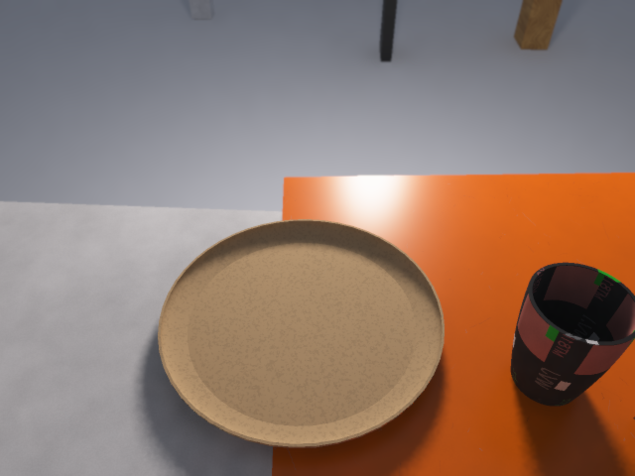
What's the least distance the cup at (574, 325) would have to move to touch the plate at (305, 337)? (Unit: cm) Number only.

4

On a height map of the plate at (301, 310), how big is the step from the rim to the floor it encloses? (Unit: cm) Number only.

1

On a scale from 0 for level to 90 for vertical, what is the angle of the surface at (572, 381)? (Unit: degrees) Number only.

83

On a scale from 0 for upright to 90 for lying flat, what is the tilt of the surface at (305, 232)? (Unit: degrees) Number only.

66

